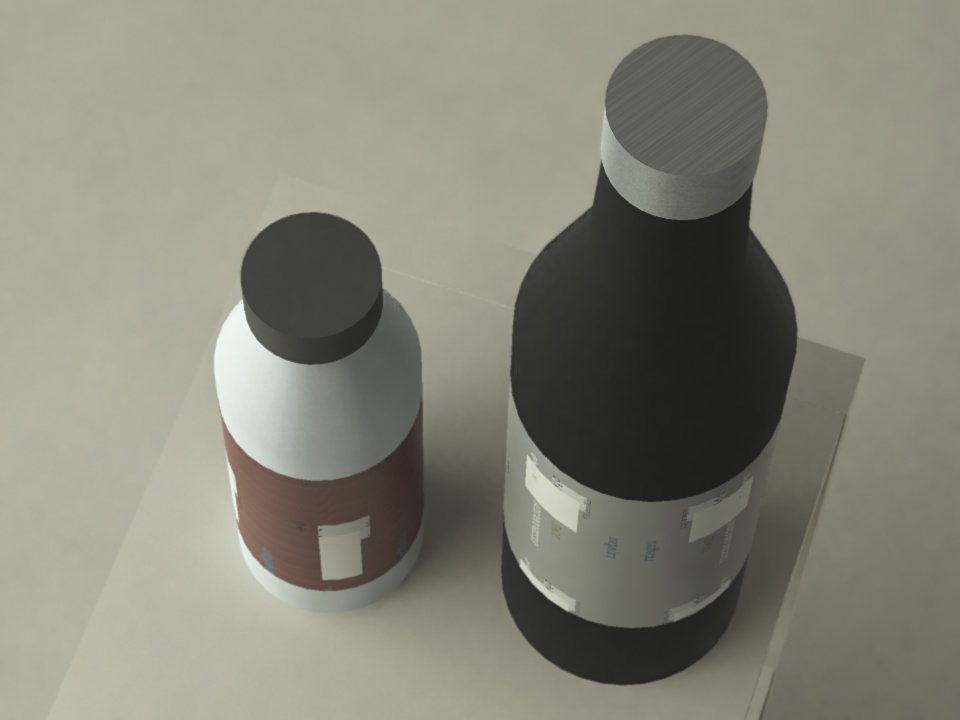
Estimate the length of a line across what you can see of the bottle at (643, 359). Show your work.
Actual size ≈ 5.9 cm
Edges: (511, 352), (792, 367)
Size in the image = √((792 - 511)² + (367 - 352)²) = 281 px
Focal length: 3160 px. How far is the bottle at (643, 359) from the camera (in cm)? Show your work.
Depth = focal length × actual size / size in the image = 3160 × 5.9 / 281 = 66.3 cm
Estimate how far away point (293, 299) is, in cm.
66.7
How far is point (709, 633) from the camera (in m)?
0.767
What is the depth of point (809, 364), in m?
0.815
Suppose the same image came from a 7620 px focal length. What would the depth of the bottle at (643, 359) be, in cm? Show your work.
Depth = focal length × actual size / size in the image = 7620 × 5.9 / 281 = 160.0 cm
